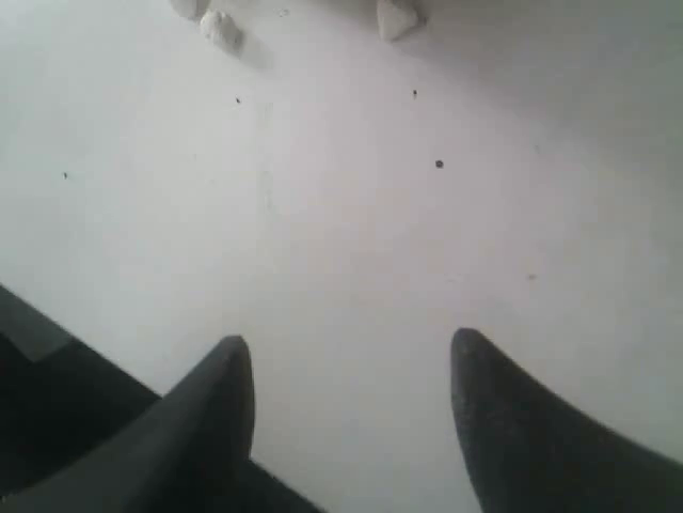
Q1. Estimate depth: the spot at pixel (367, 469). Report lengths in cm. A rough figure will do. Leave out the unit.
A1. 27

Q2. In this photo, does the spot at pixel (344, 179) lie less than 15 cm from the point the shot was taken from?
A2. no

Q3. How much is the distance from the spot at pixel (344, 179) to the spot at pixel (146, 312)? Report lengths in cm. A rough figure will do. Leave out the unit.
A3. 14

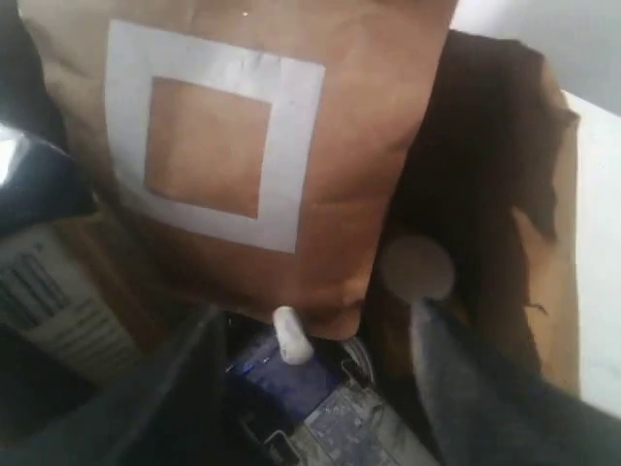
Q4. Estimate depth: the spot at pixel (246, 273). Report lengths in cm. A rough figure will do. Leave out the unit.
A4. 18

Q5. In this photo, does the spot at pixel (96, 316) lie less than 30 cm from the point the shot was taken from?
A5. yes

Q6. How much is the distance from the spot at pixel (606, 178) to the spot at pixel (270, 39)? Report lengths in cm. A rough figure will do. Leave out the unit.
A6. 43

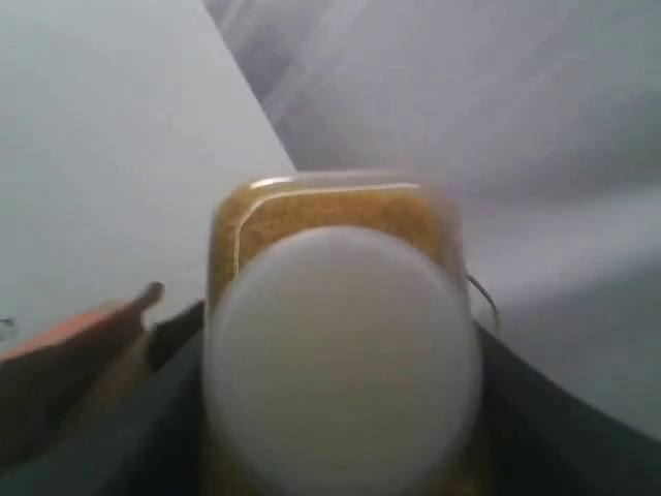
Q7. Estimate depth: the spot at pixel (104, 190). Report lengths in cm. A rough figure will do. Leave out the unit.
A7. 63

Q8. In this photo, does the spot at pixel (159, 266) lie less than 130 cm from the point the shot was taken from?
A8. yes

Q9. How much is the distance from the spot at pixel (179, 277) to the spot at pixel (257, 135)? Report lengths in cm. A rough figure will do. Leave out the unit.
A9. 34

